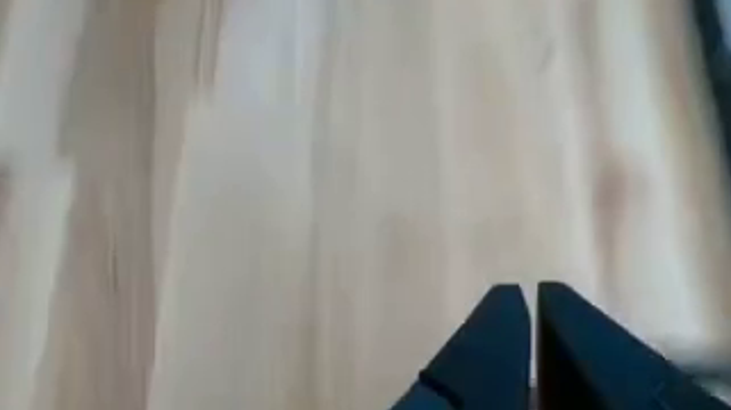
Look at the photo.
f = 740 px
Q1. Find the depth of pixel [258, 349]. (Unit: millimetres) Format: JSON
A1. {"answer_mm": 341}

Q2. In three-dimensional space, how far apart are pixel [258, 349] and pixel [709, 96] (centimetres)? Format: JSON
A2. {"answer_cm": 32.4}

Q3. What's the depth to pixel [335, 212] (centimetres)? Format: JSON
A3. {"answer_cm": 37.5}

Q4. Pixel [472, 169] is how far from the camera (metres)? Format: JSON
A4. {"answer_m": 0.401}

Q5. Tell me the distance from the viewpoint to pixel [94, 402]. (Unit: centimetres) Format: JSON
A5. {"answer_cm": 32.0}

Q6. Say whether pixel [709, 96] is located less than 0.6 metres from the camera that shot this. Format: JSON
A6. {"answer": true}

